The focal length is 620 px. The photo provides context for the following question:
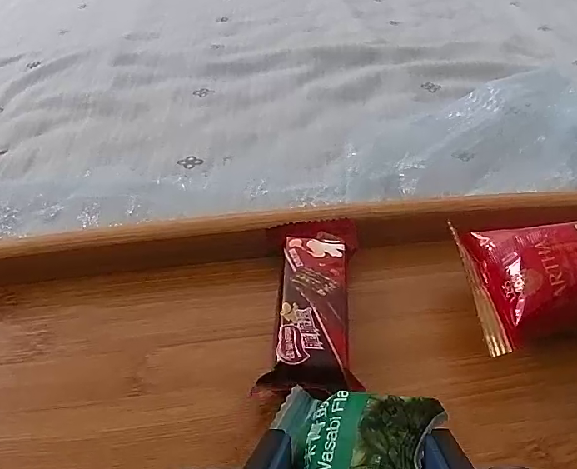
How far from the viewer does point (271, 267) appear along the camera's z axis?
25.3cm

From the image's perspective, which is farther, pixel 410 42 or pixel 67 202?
pixel 410 42

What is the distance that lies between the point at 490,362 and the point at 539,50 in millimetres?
386

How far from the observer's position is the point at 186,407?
202 mm

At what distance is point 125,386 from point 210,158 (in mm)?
162

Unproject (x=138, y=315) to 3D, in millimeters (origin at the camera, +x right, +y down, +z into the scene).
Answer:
(-58, 30, 235)

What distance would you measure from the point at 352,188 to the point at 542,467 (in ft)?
0.55

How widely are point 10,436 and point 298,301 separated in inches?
4.48

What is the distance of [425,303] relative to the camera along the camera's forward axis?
238 millimetres

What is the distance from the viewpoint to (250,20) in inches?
20.96

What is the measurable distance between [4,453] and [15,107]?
11.33 inches

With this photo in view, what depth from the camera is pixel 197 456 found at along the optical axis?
187mm

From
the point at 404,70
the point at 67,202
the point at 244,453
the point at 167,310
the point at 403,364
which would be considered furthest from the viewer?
the point at 404,70

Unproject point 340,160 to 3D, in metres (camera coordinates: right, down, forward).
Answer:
(0.028, -0.040, 0.336)

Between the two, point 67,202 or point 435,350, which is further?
point 67,202

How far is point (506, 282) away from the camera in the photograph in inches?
8.43

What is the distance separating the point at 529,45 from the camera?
509mm

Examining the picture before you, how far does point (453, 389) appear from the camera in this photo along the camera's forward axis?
0.21 m

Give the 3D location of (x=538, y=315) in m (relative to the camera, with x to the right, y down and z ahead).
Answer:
(0.087, 0.027, 0.203)

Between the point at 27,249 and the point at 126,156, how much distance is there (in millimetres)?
114

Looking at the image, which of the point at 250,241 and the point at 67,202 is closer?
the point at 250,241

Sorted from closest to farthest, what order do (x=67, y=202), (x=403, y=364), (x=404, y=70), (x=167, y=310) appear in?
1. (x=403, y=364)
2. (x=167, y=310)
3. (x=67, y=202)
4. (x=404, y=70)

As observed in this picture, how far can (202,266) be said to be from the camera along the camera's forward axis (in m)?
0.26
